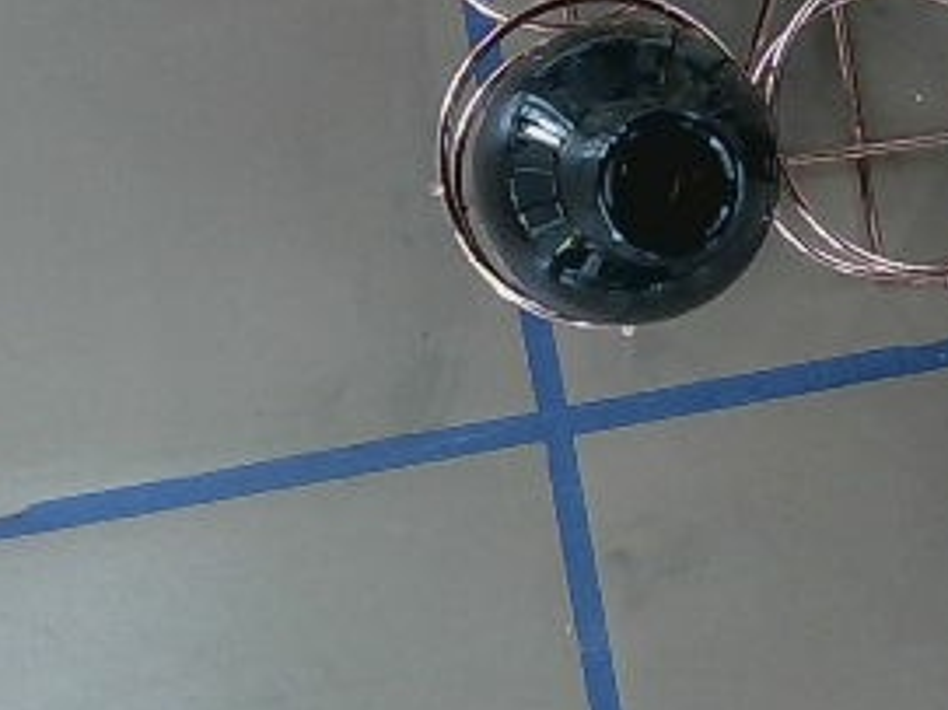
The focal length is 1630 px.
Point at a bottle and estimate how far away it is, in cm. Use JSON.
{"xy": [617, 166], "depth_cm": 27.7}
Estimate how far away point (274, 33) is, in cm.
53.4
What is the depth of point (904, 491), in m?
0.531
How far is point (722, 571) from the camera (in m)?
0.531
